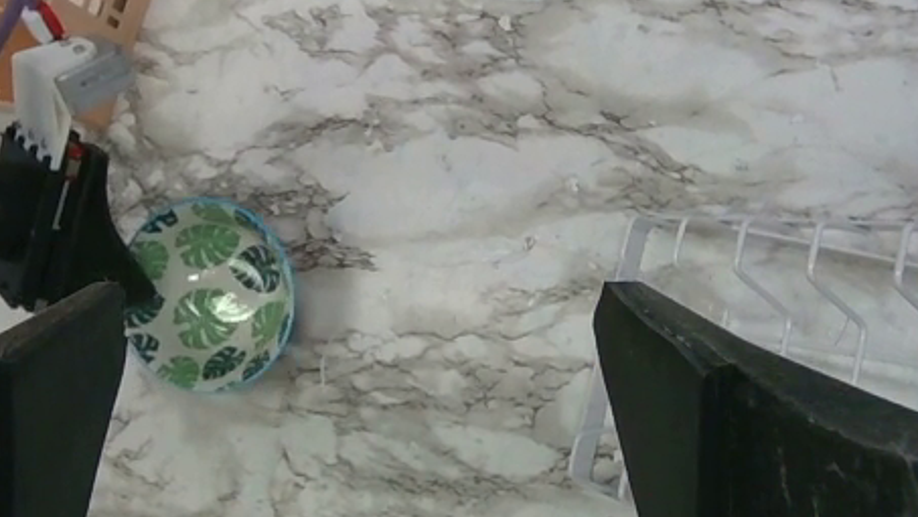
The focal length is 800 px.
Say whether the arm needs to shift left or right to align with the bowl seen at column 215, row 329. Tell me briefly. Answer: The bowl seen at column 215, row 329? left.
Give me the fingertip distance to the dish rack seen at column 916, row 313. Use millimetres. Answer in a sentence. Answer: I estimate 383 millimetres.
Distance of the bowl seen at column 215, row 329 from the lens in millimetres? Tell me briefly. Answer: Looks like 543 millimetres.
